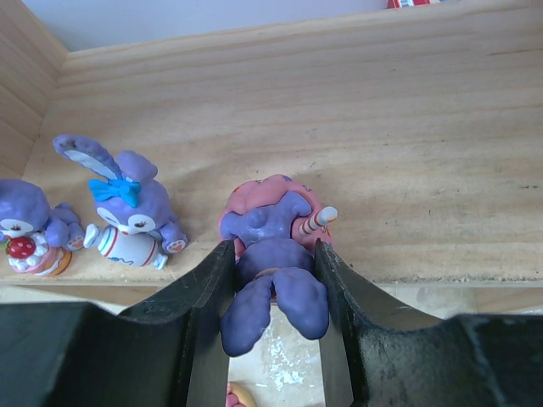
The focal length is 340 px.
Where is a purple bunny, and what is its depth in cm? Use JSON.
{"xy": [131, 201], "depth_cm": 15.3}
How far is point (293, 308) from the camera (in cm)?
10.1
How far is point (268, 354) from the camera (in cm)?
37.0
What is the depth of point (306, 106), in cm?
22.3
